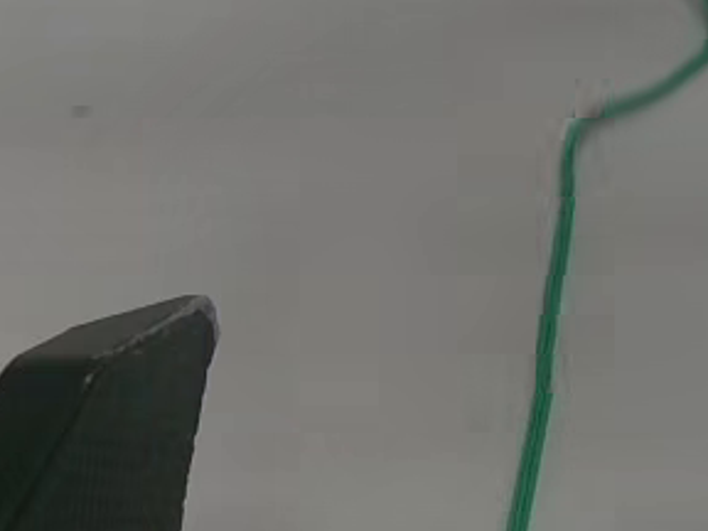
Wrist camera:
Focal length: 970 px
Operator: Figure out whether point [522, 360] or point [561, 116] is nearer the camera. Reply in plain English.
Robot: Point [522, 360] is nearer.
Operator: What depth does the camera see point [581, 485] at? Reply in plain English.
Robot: The camera is 0.145 m from point [581, 485].
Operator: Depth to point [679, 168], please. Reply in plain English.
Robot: Maybe 0.173 m.
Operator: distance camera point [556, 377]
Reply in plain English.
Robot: Roughly 0.156 m from the viewpoint.
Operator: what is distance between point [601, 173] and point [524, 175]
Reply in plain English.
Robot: The distance is about 0.014 m.
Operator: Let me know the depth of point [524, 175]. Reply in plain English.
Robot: 0.179 m, roughly.
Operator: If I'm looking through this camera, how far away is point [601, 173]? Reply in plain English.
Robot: Depth: 0.176 m.
